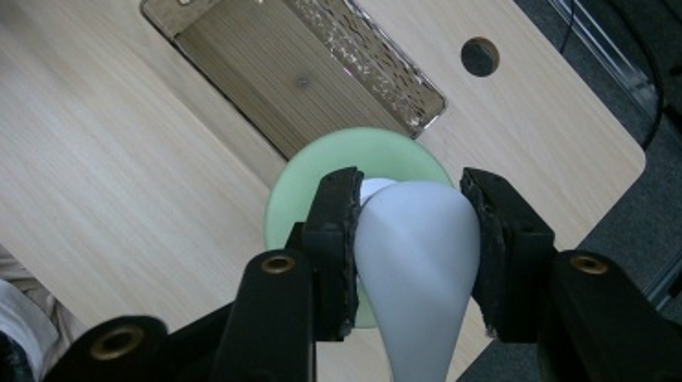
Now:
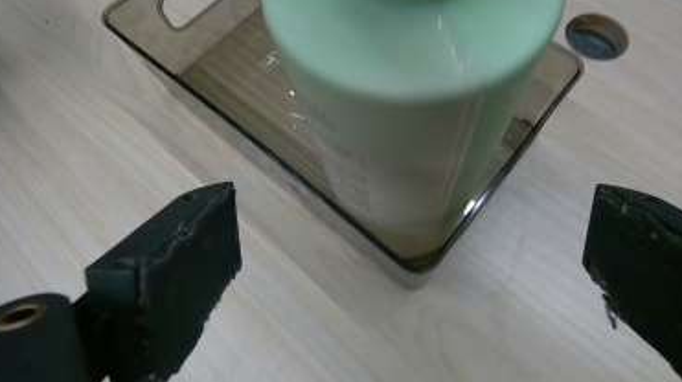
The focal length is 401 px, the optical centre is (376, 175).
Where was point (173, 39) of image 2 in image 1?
[181, 10]
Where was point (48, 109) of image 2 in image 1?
[72, 43]
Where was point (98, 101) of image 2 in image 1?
[114, 44]
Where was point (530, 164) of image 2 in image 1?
[415, 141]
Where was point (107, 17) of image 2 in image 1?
[142, 6]
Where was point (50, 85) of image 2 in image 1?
[69, 20]
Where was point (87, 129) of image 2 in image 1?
[108, 67]
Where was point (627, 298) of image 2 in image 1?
on the gripper
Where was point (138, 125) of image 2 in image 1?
[150, 71]
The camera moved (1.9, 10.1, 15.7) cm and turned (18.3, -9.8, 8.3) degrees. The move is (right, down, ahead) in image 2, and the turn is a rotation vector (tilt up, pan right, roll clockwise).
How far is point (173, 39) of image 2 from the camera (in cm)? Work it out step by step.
In image 1: (181, 10)
Lens distortion: small
With the camera's turn undone = (181, 10) rotated by (-18.3, 9.8, -8.3) degrees = (259, 173)
Disparity in y = 173 - 39 = 134 px
Pixels from centre = 173 - 175 = -2 px
Depth = (focal length × move down - pixels from centre × move ahead) / disparity = (401 × 10.1 - (-2) × 15.7) / 134 = (4050.1 - (-31.4)) / 134 = 4081.5 / 134 = 30.5 cm
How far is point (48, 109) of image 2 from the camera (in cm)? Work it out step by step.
In image 1: (72, 43)
Lens distortion: small
With the camera's turn undone = (72, 43) rotated by (-18.3, 9.8, -8.3) degrees = (171, 216)
Disparity in x = 171 - 48 = 123 px
Pixels from centre = 171 - 376 = -205 px
Depth = (focal length × move right - pixels from centre × move ahead) / disparity = (401 × 1.9 - (-205) × 15.7) / 123 = (761.9 - (-3218.5)) / 123 = 3980.4 / 123 = 32.4 cm
